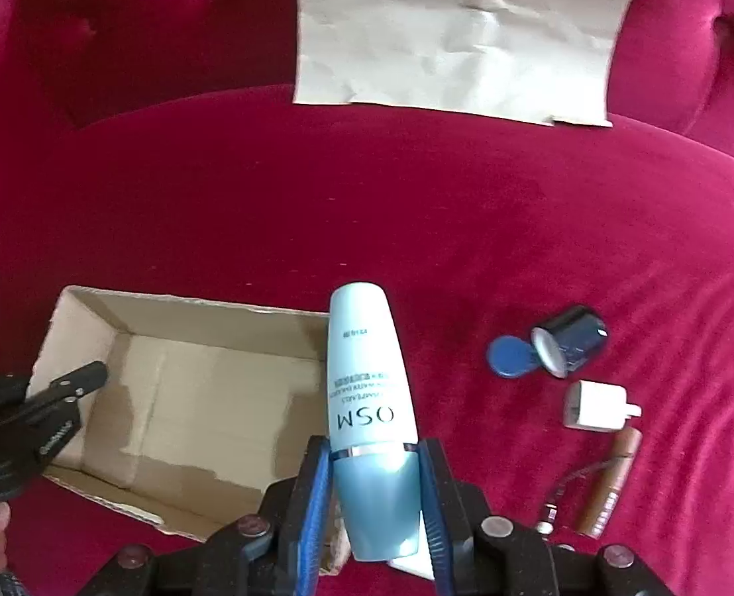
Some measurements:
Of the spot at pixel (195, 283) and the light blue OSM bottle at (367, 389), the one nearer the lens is the light blue OSM bottle at (367, 389).
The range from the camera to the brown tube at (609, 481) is 19.3 cm.
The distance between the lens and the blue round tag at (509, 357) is 24.0 cm.
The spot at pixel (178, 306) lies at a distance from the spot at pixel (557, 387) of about 23.2 cm.
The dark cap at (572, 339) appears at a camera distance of 21.2 cm.
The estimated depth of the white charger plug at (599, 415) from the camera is 20.0 cm.
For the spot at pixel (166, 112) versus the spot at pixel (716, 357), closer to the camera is the spot at pixel (716, 357).
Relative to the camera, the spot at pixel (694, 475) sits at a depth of 19.6 cm.
